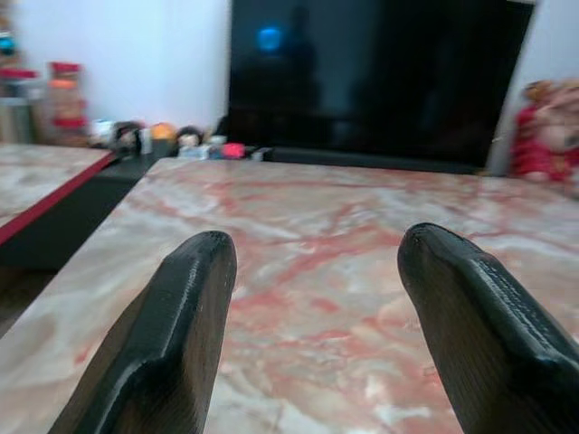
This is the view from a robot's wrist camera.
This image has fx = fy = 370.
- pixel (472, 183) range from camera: 87.0 centimetres.
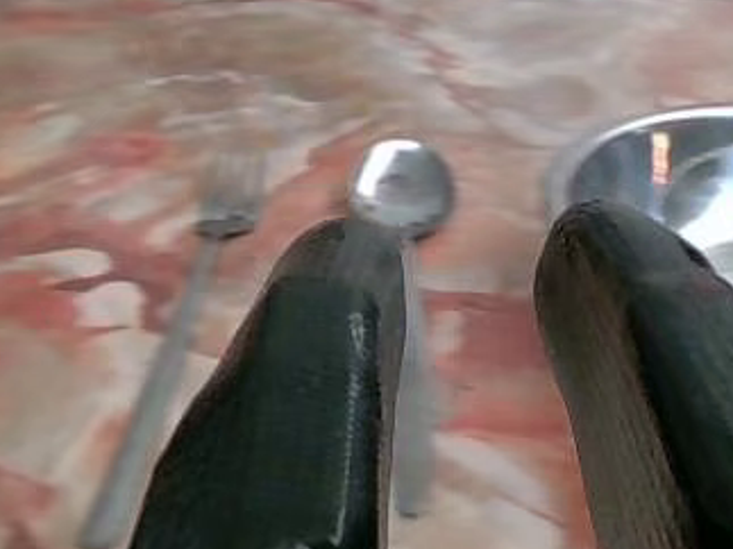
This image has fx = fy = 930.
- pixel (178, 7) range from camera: 66.4 centimetres.
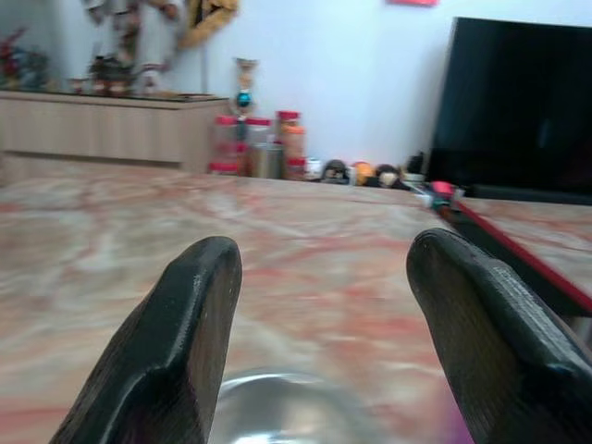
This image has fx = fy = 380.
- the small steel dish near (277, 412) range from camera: 25.7 centimetres.
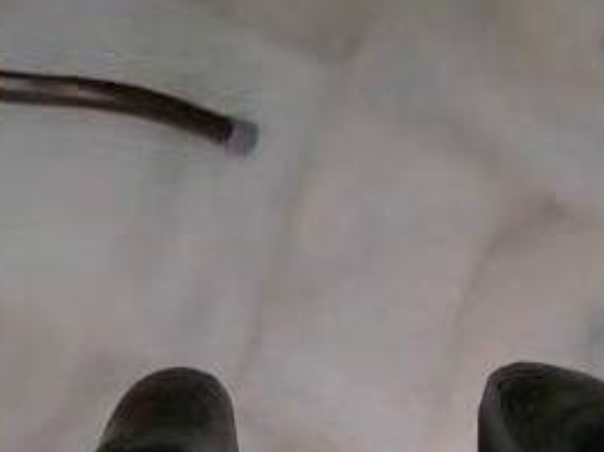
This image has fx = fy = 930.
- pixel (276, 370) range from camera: 68.8 centimetres.
